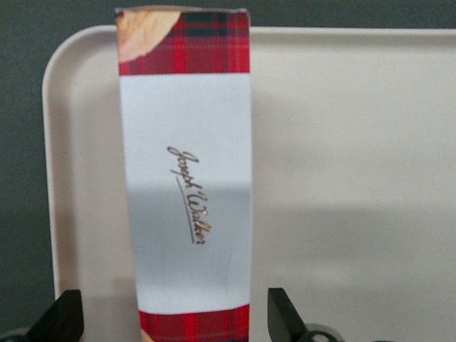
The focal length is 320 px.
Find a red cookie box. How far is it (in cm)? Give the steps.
Pixel: (185, 193)
Opposite edges: (127, 194), (251, 191)
Size in pixels = √((251 - 127)² + (194 - 191)²) = 124 px
True size ≈ 3.8 cm
Distance = focal length × true size / size in pixels = 320 × 3.8 / 124 = 9.8 cm
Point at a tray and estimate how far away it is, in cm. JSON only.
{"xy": [358, 193], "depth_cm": 18.5}
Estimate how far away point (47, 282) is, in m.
0.187
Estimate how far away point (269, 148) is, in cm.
17.9
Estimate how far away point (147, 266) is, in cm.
9.9
